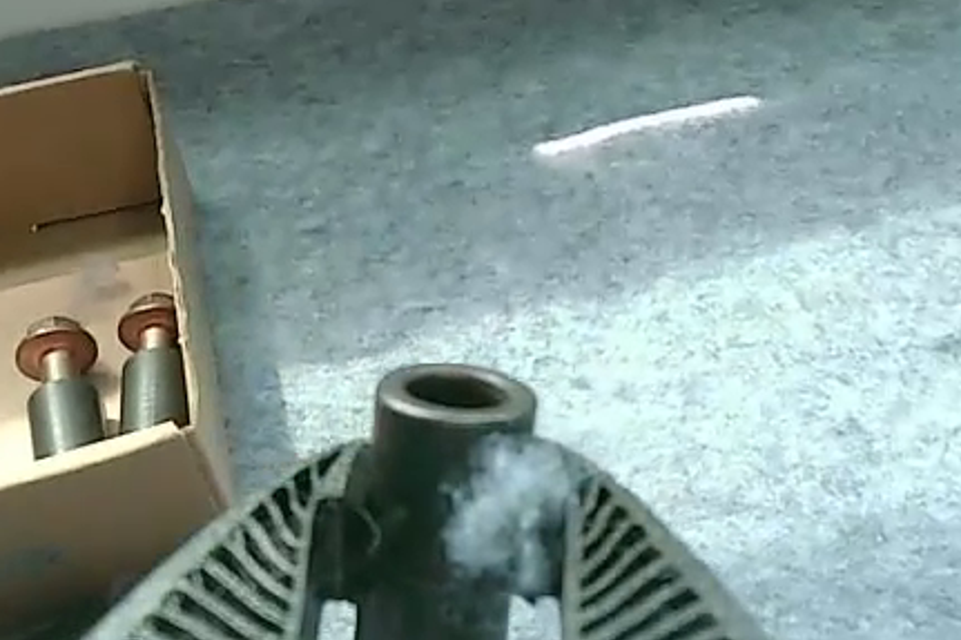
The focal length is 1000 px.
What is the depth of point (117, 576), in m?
0.232
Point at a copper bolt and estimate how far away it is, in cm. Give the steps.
Pixel: (59, 346)
Edge pixels: (56, 317), (56, 380)
Apparent size = 380 - 317 = 63 px
Physical size ≈ 1.7 cm
Distance from the camera = focal length * physical size / apparent size = 1000 * 1.7 / 63 = 27.0 cm
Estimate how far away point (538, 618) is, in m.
0.226
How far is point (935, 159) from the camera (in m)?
0.327
